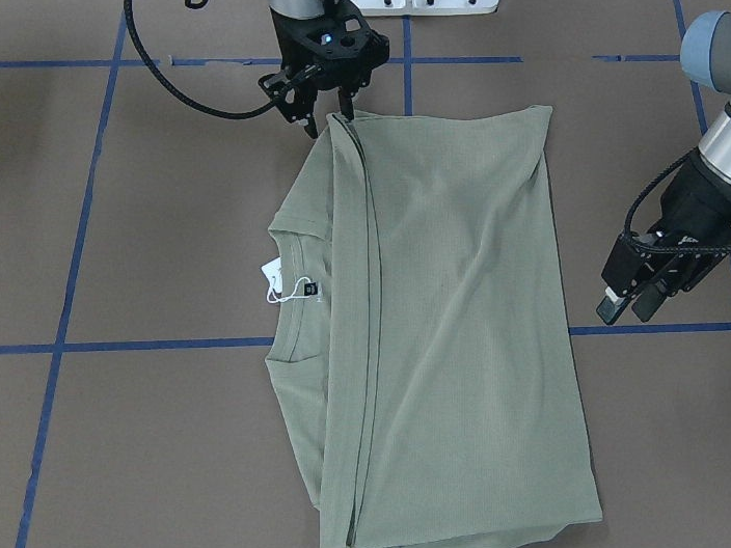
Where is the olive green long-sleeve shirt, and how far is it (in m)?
(423, 360), 0.808 m
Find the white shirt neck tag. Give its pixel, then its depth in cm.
(272, 272), 85.4 cm
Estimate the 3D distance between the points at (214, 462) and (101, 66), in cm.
56.1
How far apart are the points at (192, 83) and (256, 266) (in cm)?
29.1
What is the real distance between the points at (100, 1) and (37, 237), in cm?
36.7
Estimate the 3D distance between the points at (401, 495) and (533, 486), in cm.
14.0
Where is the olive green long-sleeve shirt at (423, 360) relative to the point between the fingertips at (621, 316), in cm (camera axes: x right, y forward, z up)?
-20.2, 9.6, -6.0
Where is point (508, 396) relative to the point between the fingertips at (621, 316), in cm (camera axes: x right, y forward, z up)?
-10.7, 8.6, -9.9
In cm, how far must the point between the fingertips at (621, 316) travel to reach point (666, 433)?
18.3
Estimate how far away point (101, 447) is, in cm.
76.8
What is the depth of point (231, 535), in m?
0.739
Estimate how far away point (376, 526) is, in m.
0.747
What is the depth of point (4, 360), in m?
0.805
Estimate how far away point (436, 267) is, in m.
0.872
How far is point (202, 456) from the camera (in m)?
0.772
